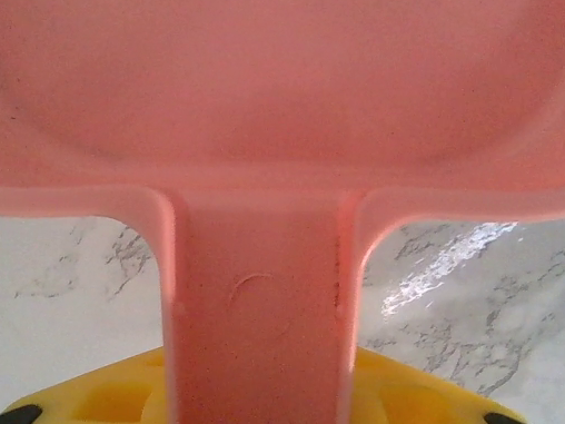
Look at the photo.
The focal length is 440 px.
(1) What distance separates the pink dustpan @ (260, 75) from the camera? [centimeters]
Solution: 8.8 cm or so.
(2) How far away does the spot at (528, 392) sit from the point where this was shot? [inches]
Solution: The camera is 5.8 in from the spot at (528, 392).
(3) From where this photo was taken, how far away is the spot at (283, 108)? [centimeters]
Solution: Somewhere near 8.9 cm.
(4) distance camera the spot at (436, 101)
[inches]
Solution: Depth: 3.5 in.
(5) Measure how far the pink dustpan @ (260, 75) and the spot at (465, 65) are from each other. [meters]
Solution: My estimate is 0.040 m.
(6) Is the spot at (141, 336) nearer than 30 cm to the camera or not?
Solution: yes
